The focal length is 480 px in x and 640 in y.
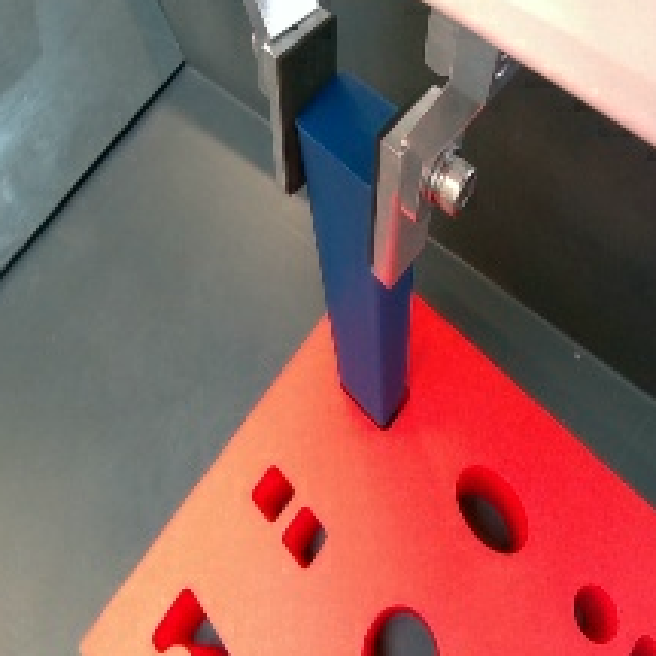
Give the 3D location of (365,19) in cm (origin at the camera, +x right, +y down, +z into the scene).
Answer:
(2.5, -15.4, 31.0)

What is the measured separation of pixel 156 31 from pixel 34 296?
220 millimetres

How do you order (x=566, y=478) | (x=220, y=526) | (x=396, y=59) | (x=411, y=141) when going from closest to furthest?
1. (x=411, y=141)
2. (x=566, y=478)
3. (x=220, y=526)
4. (x=396, y=59)

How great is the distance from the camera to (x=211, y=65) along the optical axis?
439 mm

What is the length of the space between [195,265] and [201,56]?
169 millimetres

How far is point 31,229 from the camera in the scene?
0.415 m

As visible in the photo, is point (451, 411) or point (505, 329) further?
point (505, 329)

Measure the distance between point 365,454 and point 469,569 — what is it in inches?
2.55

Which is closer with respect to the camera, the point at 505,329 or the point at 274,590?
the point at 274,590

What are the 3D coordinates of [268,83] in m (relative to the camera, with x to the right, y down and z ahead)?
(-0.016, -0.051, 0.129)

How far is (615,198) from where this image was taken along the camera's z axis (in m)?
0.245

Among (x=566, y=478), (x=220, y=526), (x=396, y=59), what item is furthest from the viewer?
(x=396, y=59)

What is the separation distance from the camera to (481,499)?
0.276 meters

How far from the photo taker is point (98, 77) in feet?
1.420

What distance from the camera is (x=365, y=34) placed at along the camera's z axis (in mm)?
317

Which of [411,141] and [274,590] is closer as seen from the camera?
[411,141]

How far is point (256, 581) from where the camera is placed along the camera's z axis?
24.2 centimetres

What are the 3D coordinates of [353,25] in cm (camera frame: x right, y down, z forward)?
(1.8, -15.6, 32.0)

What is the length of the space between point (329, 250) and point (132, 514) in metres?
0.231

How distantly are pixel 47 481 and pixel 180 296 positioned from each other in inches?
5.38

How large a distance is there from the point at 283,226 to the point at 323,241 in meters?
0.219

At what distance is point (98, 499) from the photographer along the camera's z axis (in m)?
0.325

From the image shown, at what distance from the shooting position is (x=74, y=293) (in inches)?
15.39
